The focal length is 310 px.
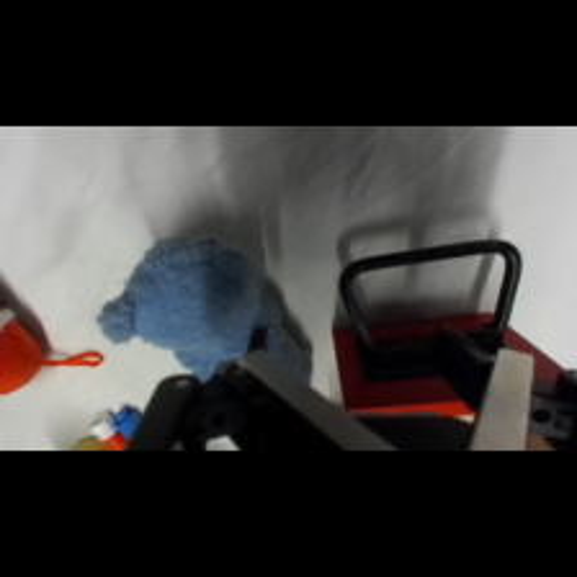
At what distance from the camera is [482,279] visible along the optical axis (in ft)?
0.700

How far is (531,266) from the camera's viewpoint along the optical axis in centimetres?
20.8

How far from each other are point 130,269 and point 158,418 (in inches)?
6.29

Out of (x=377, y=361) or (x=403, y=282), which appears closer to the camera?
(x=377, y=361)

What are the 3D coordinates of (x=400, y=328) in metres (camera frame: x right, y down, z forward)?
(0.079, 0.026, 0.223)

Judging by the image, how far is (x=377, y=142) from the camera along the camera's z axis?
0.586 ft

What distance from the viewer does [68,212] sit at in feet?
0.660

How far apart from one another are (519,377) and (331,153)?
146mm

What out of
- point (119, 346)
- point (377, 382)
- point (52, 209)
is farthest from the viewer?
point (119, 346)

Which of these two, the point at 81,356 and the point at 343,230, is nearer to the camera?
the point at 343,230

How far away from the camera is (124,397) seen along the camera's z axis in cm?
27.2

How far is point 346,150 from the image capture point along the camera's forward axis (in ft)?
0.594

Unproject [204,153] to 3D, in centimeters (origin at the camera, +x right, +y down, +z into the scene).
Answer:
(-5.0, -8.2, 18.4)

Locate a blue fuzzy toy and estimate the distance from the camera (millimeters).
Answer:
[199, 310], 155 millimeters

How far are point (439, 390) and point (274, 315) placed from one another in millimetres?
103

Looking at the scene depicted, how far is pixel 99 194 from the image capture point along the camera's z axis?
0.195 meters

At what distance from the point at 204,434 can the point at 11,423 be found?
1.018 ft

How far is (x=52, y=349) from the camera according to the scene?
9.84 inches

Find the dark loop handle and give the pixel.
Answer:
(431,289)
